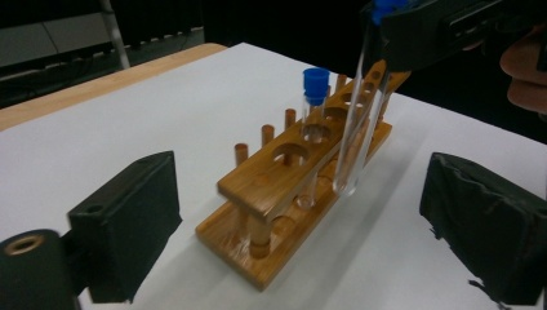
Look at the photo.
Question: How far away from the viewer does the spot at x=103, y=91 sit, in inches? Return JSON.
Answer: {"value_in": 16.9}

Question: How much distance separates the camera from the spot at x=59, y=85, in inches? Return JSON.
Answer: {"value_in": 64.7}

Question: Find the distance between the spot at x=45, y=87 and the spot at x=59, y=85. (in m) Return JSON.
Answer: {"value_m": 0.074}

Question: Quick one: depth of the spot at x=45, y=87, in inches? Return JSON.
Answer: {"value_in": 64.1}

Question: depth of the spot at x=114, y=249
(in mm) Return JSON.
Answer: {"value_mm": 64}

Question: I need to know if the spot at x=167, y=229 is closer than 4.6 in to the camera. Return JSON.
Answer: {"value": true}

